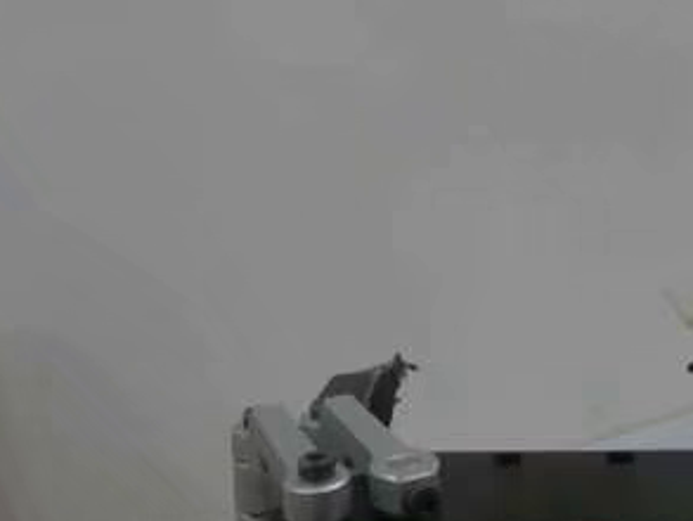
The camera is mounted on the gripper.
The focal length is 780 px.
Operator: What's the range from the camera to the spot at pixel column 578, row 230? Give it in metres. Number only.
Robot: 0.674
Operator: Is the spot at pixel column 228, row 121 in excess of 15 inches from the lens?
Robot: yes
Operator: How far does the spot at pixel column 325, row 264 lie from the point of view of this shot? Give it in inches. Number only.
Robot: 27.3
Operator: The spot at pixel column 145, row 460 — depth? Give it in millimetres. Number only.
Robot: 729
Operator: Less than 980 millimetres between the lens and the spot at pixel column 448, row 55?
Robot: yes
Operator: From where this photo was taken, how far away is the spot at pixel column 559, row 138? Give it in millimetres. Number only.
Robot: 660
